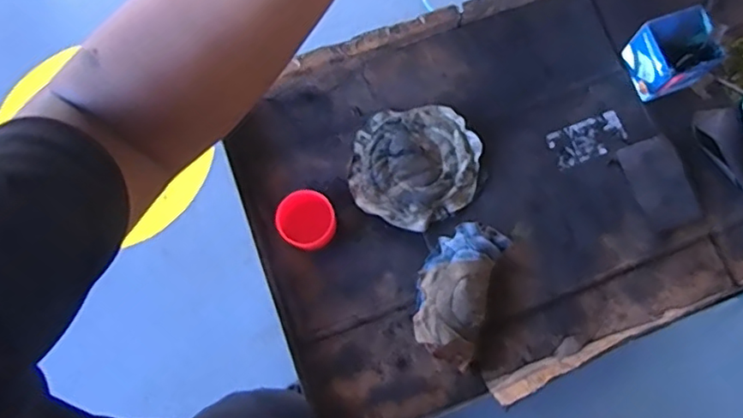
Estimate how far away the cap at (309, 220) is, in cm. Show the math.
Endpoints: (274, 220), (337, 220)
Real span ≈ 7.6 cm
Span in pixels = 337 - 274 = 63 px
Focal length ≈ 580 px
Depth = focal length * real span / span in pixels = 580 * 7.6 / 63 = 70.0 cm
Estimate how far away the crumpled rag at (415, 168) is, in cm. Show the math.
Endpoints: (347, 170), (479, 169)
Real span ≈ 16.7 cm
Span in pixels = sqrt((479 - 347)^2 + (170 - 169)^2) = 132 px
Depth = focal length * real span / span in pixels = 580 * 16.7 / 132 = 73.4 cm
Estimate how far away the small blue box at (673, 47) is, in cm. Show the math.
Endpoints: (627, 71), (717, 34)
Real span ≈ 12.3 cm
Span in pixels = sqrt((717 - 627)^2 + (71 - 34)^2) = 97 px
Depth = focal length * real span / span in pixels = 580 * 12.3 / 97 = 73.5 cm
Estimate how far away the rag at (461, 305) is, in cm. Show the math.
Endpoints: (477, 222), (433, 356)
Real span ≈ 16.9 cm
Span in pixels = sqrt((477 - 433)^2 + (356 - 222)^2) = 141 px
Depth = focal length * real span / span in pixels = 580 * 16.9 / 141 = 69.5 cm
